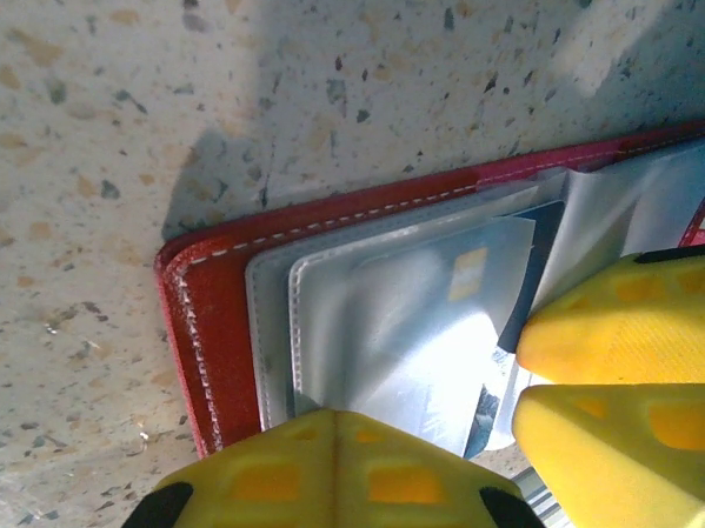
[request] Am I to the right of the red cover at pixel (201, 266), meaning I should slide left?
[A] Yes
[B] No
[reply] A
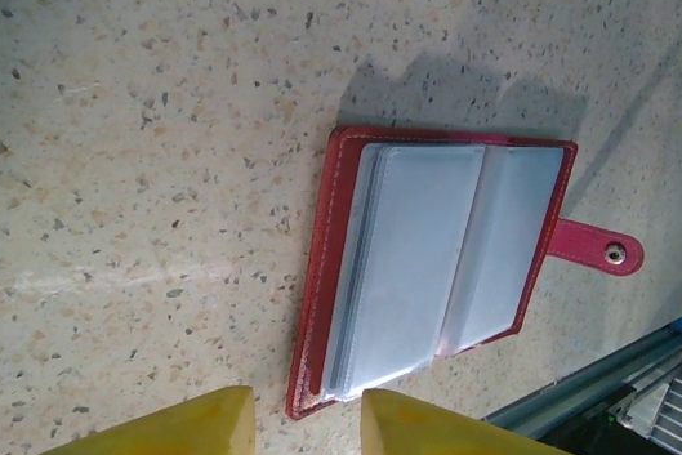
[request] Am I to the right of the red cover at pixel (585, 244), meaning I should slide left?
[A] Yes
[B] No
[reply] B
